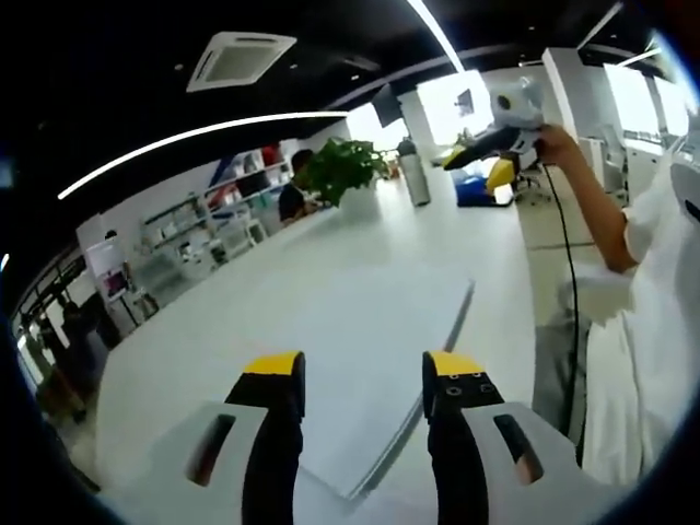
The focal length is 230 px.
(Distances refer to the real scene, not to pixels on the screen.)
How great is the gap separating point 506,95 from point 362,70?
4.922 meters

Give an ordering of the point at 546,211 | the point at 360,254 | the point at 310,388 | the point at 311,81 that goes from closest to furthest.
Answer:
the point at 310,388
the point at 360,254
the point at 546,211
the point at 311,81

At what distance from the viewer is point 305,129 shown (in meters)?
5.832

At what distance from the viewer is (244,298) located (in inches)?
21.48

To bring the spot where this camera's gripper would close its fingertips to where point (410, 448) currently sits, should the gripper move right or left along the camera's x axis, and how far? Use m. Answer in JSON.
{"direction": "right", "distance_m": 0.042}

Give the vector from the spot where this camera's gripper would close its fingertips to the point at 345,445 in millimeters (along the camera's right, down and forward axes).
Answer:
(-11, 108, 23)

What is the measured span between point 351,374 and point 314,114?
19.709 ft

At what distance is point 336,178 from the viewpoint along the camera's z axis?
785 mm

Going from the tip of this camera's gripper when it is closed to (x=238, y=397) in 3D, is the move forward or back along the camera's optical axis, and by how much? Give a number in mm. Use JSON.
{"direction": "back", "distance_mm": 60}

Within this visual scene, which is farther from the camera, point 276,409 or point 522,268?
point 522,268

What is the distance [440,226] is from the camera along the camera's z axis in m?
0.547

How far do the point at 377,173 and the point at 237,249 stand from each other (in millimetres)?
2538

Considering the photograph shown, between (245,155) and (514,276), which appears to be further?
(245,155)

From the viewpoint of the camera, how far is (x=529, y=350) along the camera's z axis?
0.170 meters

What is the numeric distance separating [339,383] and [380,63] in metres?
5.199

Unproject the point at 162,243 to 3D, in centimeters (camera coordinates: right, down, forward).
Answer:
(-390.2, -27.5, 330.5)

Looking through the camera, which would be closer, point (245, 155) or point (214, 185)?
point (214, 185)

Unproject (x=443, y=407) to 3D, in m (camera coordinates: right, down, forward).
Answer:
(0.027, 0.049, 0.061)

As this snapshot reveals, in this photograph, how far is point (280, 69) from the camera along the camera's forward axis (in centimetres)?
253.7

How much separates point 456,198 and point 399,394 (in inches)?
27.69

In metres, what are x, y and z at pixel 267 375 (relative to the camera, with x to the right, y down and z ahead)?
(-0.039, 0.049, 0.081)

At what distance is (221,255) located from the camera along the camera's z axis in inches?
104.78

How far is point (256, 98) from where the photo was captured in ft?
10.195

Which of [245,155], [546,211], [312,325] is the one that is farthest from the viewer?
[245,155]

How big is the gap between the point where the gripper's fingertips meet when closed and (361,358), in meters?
0.139

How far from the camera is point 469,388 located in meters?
0.069

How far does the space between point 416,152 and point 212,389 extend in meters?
0.839
